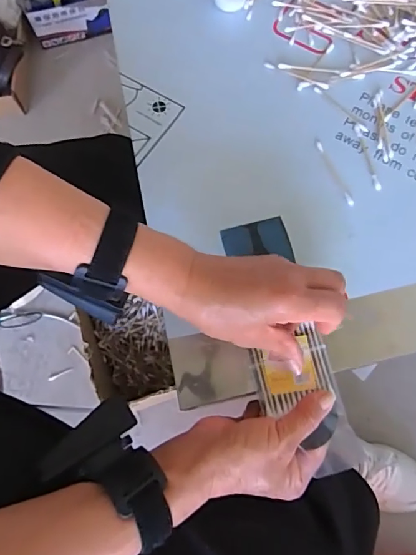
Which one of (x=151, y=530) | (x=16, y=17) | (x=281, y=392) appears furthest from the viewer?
(x=16, y=17)

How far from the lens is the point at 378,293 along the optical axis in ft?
1.263

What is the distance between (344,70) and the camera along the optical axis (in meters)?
0.444

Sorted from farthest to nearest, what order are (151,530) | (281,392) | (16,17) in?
(16,17)
(281,392)
(151,530)

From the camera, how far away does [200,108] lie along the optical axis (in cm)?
44.6

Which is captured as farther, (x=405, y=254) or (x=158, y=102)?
(x=158, y=102)

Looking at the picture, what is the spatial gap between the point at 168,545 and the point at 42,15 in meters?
1.045

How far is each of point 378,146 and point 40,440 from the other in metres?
0.394

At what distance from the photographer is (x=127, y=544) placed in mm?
281

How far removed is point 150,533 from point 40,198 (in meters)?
0.220

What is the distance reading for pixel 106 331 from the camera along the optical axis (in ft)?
2.486

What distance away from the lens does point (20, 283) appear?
481mm

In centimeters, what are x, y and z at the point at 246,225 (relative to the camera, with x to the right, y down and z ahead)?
(3.7, -4.9, 40.8)

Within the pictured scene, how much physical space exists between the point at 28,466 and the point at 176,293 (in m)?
0.160

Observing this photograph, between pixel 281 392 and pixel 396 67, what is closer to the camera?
pixel 281 392

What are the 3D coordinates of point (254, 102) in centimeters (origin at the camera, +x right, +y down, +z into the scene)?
(4.8, -18.3, 44.5)

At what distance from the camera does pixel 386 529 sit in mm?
736

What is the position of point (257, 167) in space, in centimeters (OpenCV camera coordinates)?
(4.8, -10.8, 42.1)

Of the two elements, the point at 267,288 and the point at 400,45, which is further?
the point at 400,45

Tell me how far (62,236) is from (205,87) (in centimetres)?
25.5

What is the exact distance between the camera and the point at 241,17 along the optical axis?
0.477m

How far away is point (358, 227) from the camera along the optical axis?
0.403 metres

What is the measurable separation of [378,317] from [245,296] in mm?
146
